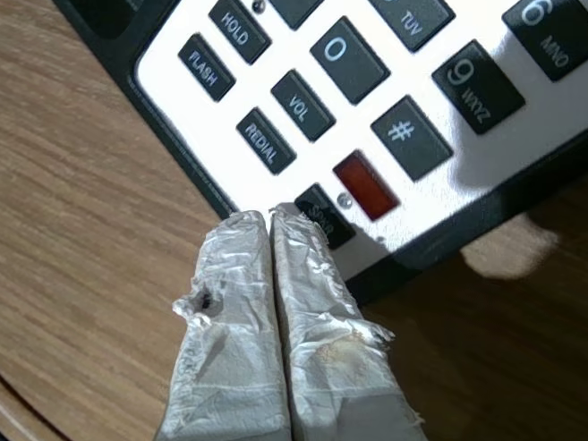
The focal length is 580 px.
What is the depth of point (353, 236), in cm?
13.4
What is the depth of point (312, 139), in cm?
12.8
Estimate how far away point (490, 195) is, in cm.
11.5
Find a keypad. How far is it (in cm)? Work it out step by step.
Pixel: (344, 55)
Opposite edges: (327, 32), (371, 89)
Span in the image = sqrt((371 - 327)^2 + (89 - 32)^2) = 72 px
True span ≈ 1.5 cm
Depth = focal length * true span / span in the image = 580 * 1.5 / 72 = 12.1 cm
